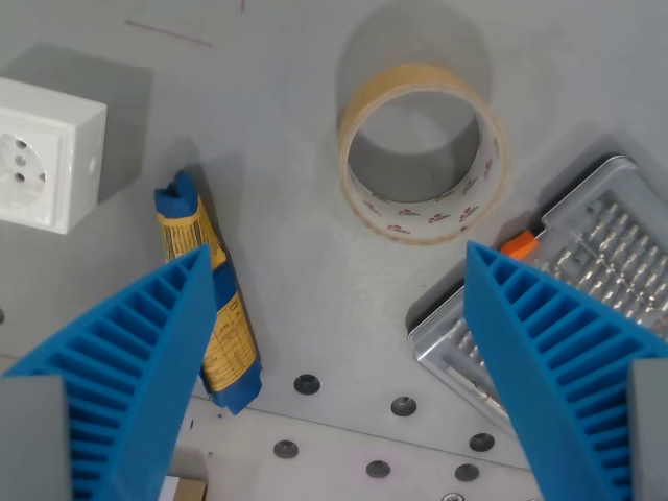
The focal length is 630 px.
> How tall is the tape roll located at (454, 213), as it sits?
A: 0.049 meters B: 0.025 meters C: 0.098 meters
A
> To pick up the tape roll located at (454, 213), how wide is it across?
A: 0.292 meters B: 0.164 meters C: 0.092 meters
C
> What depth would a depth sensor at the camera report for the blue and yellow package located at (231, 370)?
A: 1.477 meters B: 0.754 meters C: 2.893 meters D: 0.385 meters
D
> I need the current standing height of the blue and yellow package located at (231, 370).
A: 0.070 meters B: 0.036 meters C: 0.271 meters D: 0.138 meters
B
